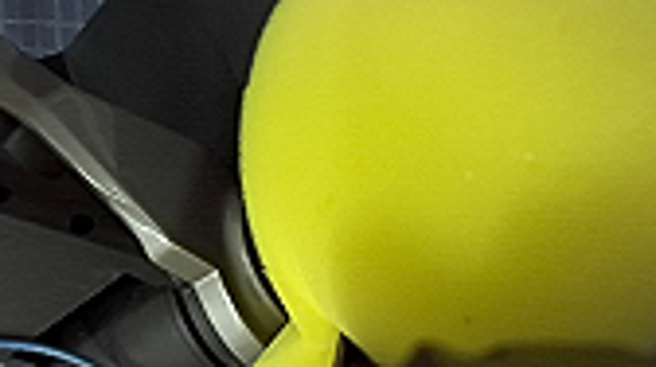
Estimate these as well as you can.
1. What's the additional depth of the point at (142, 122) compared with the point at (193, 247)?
0.028 metres
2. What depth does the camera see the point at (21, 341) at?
0.181 metres
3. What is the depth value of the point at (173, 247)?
0.147 metres
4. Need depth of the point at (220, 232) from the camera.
0.167 metres
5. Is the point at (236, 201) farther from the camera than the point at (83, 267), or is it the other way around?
the point at (236, 201)
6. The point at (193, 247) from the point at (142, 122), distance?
0.077 metres
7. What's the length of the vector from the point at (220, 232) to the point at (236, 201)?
0.025 metres
